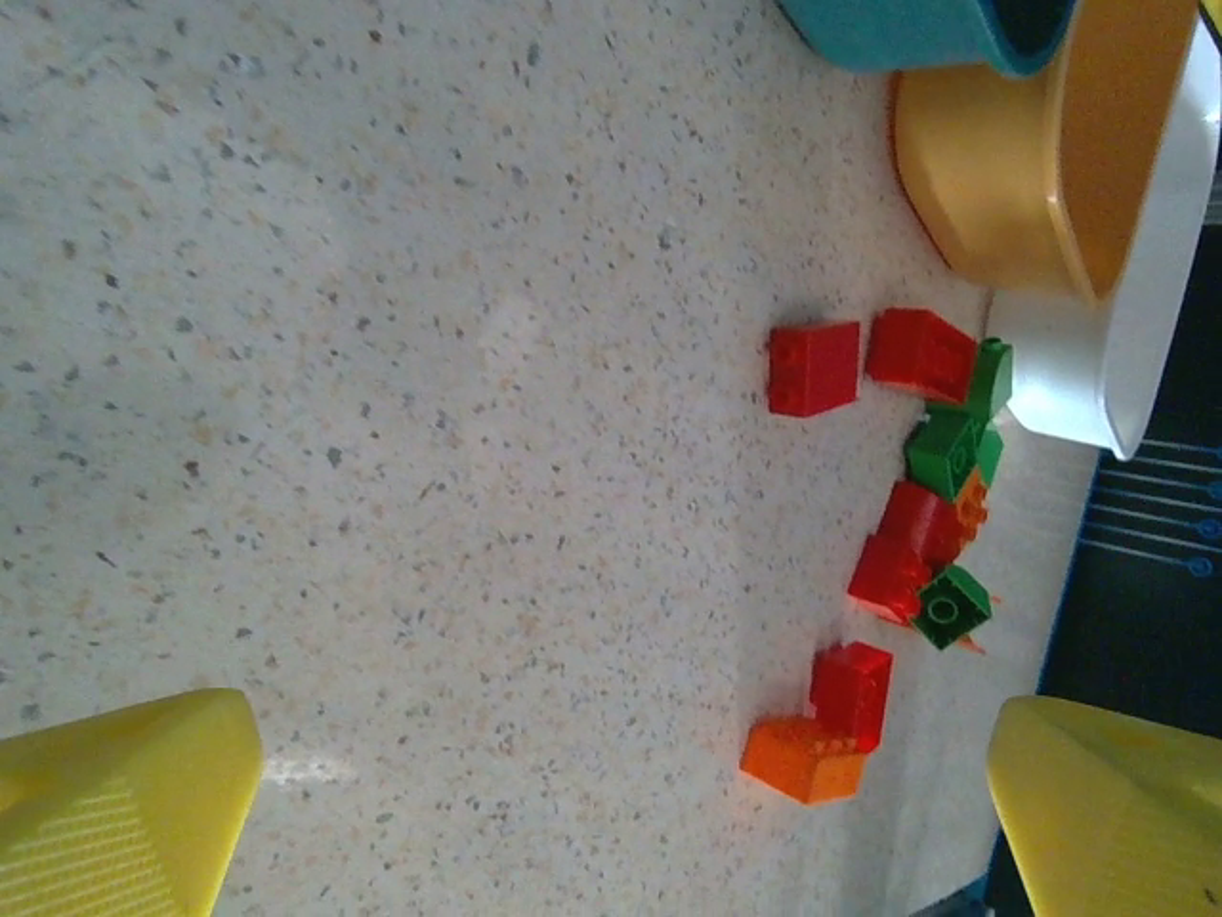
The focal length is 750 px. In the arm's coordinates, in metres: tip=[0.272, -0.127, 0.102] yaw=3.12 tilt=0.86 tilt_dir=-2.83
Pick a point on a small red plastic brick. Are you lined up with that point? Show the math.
Small red plastic brick: at (812, 362)
Going straight down, the gripper lands at: (296, 554)
Error right in the picture ~ 0.177 m
Error up in the picture ~ 0.028 m
Picture right, in the arm's axes = (cos(yaw), sin(yaw)) = (cos(3.12), sin(3.12)) = (-1.000, 0.022)
Picture up, in the arm's axes = (-sin(yaw), cos(yaw)) = (-0.022, -1.000)
Move = error right * picture right + error up * picture up = 0.177 * (-1.000, 0.022) + 0.028 * (-0.022, -1.000) = (-0.178, -0.024) m
Target = tip + move = (0.272, -0.127) + (-0.178, -0.024) = (0.094, -0.151) m
Distance to move = sqrt((-0.178)**2 + (-0.024)**2) = 0.180 m
Lined up (within 0.02 m)? 0.180 >= 0.02, so no
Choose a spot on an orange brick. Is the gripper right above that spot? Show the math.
Orange brick: at (812, 765)
Going straight down, the gripper lands at: (296, 554)
Error right in the picture ~ 0.176 m
Error up in the picture ~ -0.126 m
Picture right, in the arm's axes = (cos(yaw), sin(yaw)) = (cos(3.12), sin(3.12)) = (-1.000, 0.022)
Picture up, in the arm's axes = (-sin(yaw), cos(yaw)) = (-0.022, -1.000)
Move = error right * picture right + error up * picture up = 0.176 * (-1.000, 0.022) + (-0.126) * (-0.022, -1.000) = (-0.173, 0.130) m
Target = tip + move = (0.272, -0.127) + (-0.173, 0.130) = (0.099, 0.003) m
Distance to move = sqrt((-0.173)**2 + 0.130**2) = 0.216 m
Lined up (within 0.02 m)? 0.216 >= 0.02, so no
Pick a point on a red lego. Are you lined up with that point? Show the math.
Red lego: at (850, 677)
Going straight down, the gripper lands at: (296, 554)
Error right in the picture ~ 0.224 m
Error up in the picture ~ -0.112 m
Picture right, in the arm's axes = (cos(yaw), sin(yaw)) = (cos(3.12), sin(3.12)) = (-1.000, 0.022)
Picture up, in the arm's axes = (-sin(yaw), cos(yaw)) = (-0.022, -1.000)
Move = error right * picture right + error up * picture up = 0.224 * (-1.000, 0.022) + (-0.112) * (-0.022, -1.000) = (-0.222, 0.117) m
Target = tip + move = (0.272, -0.127) + (-0.222, 0.117) = (0.050, -0.010) m
Distance to move = sqrt((-0.222)**2 + 0.117**2) = 0.251 m
Lined up (within 0.02 m)? 0.251 >= 0.02, so no
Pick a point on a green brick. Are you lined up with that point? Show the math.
Green brick: at (957, 606)
Going straight down, the gripper lands at: (296, 554)
Error right in the picture ~ 0.302 m
Error up in the picture ~ -0.098 m
Picture right, in the arm's axes = (cos(yaw), sin(yaw)) = (cos(3.12), sin(3.12)) = (-1.000, 0.022)
Picture up, in the arm's axes = (-sin(yaw), cos(yaw)) = (-0.022, -1.000)
Move = error right * picture right + error up * picture up = 0.302 * (-1.000, 0.022) + (-0.098) * (-0.022, -1.000) = (-0.300, 0.105) m
Target = tip + move = (0.272, -0.127) + (-0.300, 0.105) = (-0.028, -0.022) m
Distance to move = sqrt((-0.300)**2 + 0.105**2) = 0.318 m
Lined up (within 0.02 m)? 0.318 >= 0.02, so no
